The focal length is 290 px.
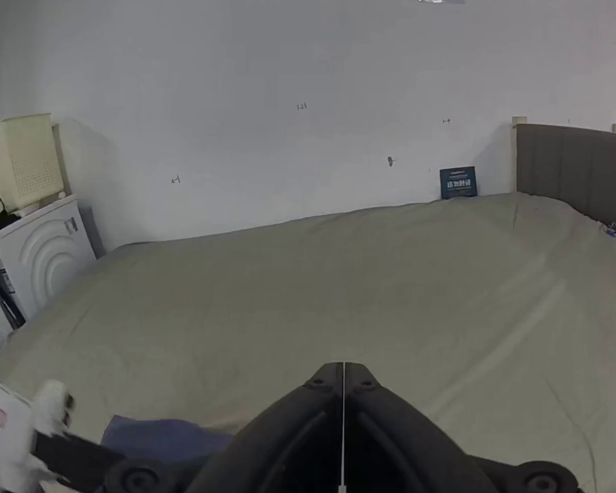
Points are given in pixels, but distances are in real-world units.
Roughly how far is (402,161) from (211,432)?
1.155m

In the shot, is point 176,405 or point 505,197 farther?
point 505,197

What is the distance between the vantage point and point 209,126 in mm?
1159

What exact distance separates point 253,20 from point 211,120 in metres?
0.474

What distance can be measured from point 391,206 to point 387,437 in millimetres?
1137

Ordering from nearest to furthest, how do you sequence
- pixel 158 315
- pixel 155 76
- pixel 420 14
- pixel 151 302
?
pixel 158 315 < pixel 151 302 < pixel 420 14 < pixel 155 76

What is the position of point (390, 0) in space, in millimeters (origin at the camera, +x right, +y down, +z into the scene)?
(306, -1028, 883)

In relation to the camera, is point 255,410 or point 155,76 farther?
point 155,76

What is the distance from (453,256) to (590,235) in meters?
0.412

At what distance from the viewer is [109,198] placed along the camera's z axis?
1.329 meters

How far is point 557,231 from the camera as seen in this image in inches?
23.20

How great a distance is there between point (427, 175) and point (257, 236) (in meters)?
0.764

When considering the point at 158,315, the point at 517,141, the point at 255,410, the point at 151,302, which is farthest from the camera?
the point at 517,141

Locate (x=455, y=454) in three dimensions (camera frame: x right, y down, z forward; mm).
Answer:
(32, 49, 50)

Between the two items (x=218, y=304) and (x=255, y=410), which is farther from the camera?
(x=218, y=304)

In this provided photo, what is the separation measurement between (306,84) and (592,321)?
3.945 ft

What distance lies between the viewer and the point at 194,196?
4.220 ft

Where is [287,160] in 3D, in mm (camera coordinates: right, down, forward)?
(-92, -362, 1193)

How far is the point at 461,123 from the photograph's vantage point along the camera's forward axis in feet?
3.460

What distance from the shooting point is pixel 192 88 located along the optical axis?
3.608ft

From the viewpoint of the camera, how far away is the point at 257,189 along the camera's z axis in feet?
4.104

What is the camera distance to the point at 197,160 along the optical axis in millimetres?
1222

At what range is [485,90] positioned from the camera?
981 mm
